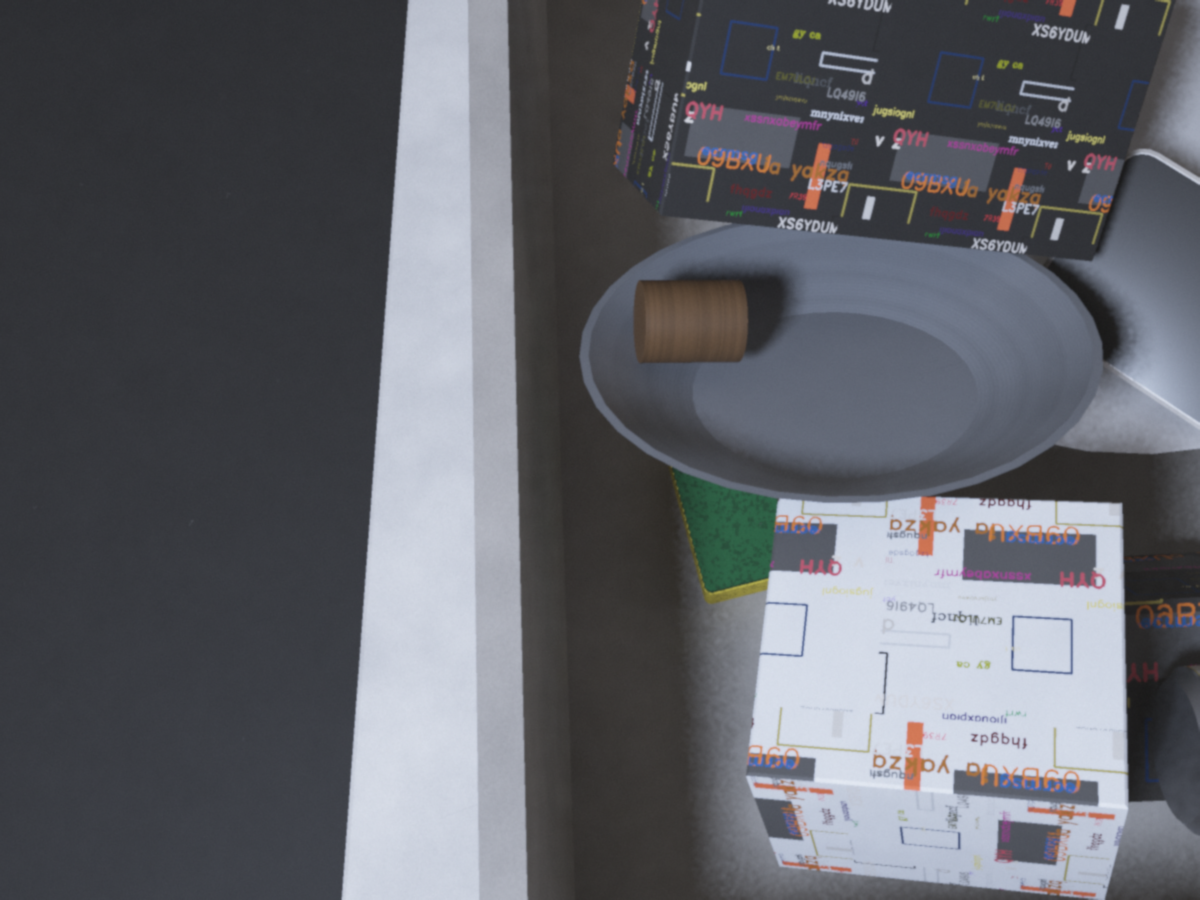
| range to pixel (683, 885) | 0.563m. |
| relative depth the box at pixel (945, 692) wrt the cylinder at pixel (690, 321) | -0.083m. |
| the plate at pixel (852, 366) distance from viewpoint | 0.502m. |
